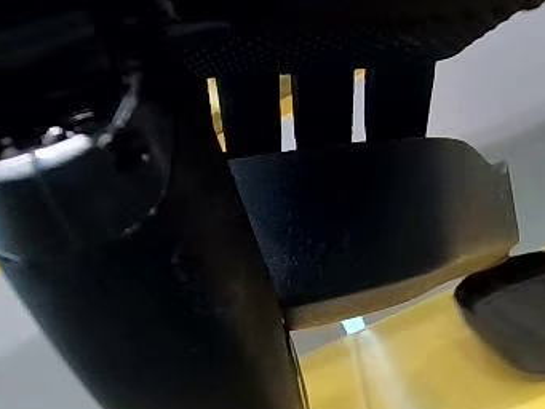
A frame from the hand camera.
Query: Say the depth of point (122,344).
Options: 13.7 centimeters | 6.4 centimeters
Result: 6.4 centimeters
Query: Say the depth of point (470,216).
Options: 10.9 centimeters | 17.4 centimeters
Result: 10.9 centimeters
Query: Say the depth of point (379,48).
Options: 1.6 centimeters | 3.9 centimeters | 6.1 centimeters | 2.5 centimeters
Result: 6.1 centimeters
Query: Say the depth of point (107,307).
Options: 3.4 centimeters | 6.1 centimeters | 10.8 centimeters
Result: 6.1 centimeters
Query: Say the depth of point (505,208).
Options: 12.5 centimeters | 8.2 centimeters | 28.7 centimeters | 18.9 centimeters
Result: 12.5 centimeters
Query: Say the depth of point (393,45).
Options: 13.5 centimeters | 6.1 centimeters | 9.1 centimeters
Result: 6.1 centimeters
